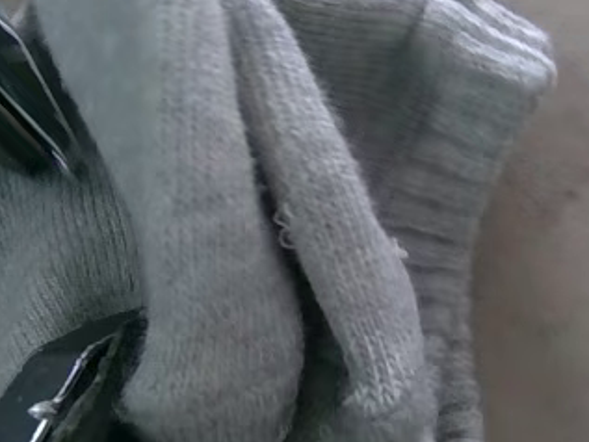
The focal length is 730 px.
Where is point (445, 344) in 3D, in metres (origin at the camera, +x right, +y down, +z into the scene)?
(0.021, 0.018, 0.101)

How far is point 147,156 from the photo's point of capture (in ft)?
0.236

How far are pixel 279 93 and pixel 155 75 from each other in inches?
0.48

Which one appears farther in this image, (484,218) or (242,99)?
(484,218)

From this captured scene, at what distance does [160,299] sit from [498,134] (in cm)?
5.4

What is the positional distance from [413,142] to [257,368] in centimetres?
4.6

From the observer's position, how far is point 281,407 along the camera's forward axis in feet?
0.236

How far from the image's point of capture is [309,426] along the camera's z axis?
0.076m

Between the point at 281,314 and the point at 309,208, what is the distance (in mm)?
11

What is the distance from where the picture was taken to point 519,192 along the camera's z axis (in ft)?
0.362

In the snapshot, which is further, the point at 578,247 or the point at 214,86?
the point at 578,247

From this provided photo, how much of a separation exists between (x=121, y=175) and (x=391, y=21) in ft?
0.145

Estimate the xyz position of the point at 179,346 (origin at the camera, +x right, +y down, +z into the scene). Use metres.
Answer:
(-0.010, 0.012, 0.069)

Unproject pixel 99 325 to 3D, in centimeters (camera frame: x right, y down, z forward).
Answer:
(-2.1, 1.2, 8.2)

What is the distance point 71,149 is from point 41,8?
20 millimetres

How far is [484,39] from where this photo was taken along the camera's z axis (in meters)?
0.100

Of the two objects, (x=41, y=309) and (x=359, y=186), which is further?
(x=41, y=309)

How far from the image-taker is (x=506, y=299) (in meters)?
0.105

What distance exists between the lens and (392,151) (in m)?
0.104

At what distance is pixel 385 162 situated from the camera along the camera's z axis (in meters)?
0.104

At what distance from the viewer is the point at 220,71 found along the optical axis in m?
0.072
